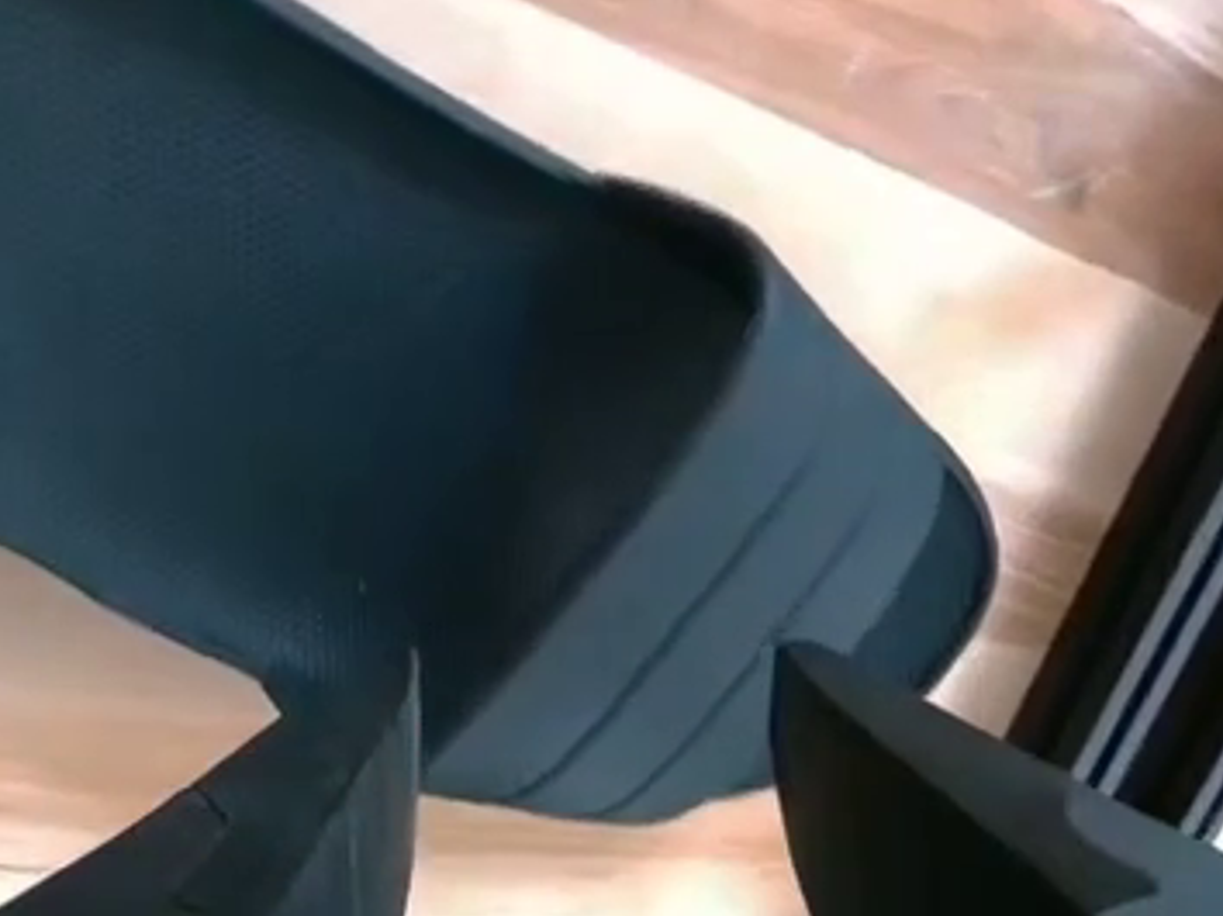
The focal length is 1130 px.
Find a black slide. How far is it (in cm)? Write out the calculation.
Location: (381, 392)
Opposite edges: (50, 568), (338, 36)
Size in pixels = √((338 − 50)² + (568 − 36)²) = 605 px
Physical size ≈ 9.0 cm
Depth = focal length × physical size / size in pixels = 1130 × 9.0 / 605 = 16.8 cm
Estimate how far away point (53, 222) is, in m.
0.155
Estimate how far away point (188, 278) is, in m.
0.165
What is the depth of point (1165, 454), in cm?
26.5
